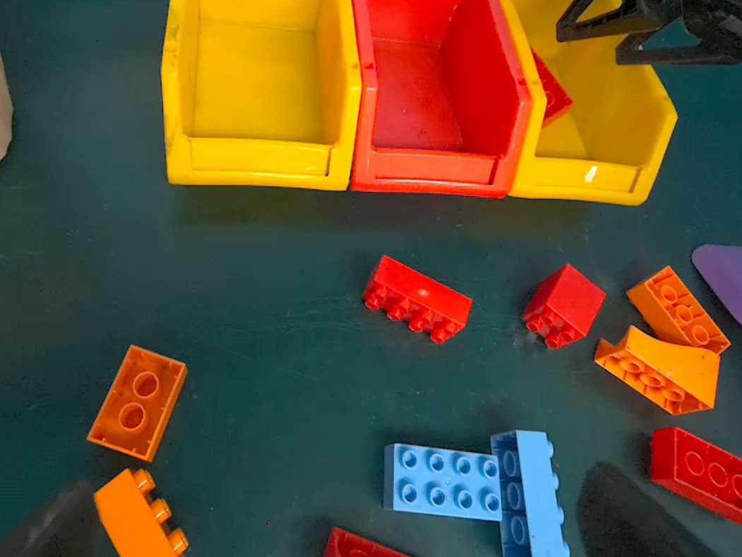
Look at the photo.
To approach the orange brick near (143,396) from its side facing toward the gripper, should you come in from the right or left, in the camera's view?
right

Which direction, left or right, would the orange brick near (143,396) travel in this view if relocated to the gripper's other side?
right

